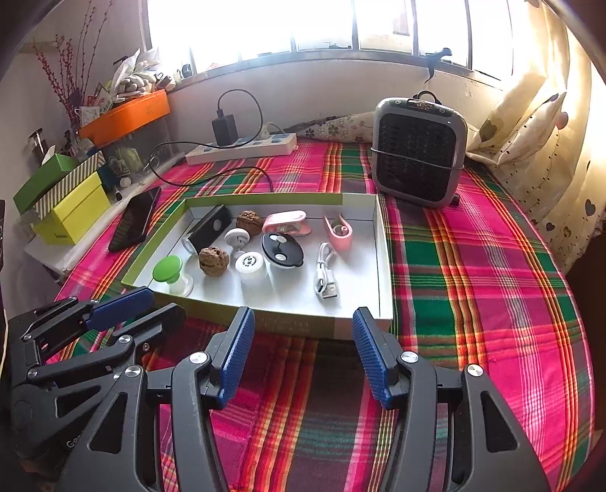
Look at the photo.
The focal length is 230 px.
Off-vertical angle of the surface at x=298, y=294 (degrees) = 90
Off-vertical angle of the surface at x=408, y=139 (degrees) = 4
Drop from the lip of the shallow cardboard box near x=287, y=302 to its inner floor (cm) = 3
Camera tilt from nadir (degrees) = 47
